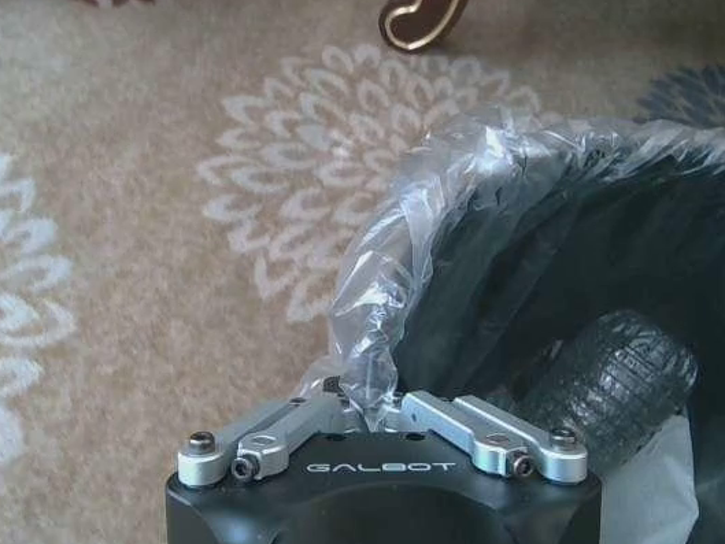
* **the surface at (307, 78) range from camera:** 63.1 centimeters
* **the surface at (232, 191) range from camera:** 53.2 centimeters
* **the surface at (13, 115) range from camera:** 53.2 centimeters
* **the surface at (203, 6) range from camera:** 66.6 centimeters
